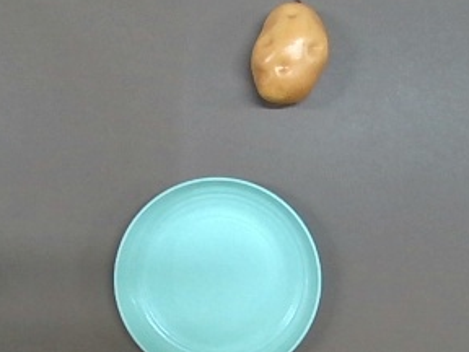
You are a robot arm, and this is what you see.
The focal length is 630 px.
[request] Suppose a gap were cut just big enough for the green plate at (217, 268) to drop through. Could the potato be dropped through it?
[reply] Yes
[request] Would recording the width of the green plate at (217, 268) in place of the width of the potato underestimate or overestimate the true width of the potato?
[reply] Overestimate
